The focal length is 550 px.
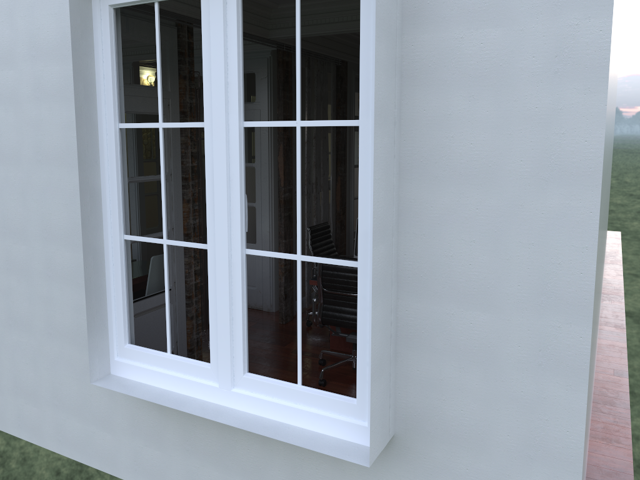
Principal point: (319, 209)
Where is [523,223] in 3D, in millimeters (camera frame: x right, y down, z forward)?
(716, 51, 1948)

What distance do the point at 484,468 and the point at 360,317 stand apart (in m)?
0.74

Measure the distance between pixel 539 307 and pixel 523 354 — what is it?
7.4 inches

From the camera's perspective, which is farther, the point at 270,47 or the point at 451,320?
the point at 270,47

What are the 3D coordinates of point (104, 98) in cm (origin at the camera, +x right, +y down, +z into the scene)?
(-104, -53, 267)

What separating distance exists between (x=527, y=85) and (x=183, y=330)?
11.2ft

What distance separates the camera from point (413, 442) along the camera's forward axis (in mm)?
2245

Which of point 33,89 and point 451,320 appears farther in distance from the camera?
point 33,89

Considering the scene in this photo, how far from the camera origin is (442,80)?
2.02 meters

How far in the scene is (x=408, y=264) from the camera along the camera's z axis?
2.17m

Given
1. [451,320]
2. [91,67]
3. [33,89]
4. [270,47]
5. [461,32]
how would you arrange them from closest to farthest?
1. [461,32]
2. [451,320]
3. [91,67]
4. [33,89]
5. [270,47]

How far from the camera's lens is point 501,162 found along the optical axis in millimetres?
1959

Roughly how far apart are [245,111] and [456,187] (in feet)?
13.7

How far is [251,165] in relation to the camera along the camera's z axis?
5940 millimetres

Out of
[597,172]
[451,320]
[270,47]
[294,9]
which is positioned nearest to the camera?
[597,172]

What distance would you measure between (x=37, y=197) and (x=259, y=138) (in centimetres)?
292

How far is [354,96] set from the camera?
6736mm

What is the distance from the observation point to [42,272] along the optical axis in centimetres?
324

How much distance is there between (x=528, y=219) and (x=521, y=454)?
879 mm

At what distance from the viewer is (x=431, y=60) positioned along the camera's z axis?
2.03m

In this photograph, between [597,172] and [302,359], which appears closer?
[597,172]

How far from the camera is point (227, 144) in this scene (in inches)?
92.7

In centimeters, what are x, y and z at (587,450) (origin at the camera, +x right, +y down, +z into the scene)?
(140, 127, 290)
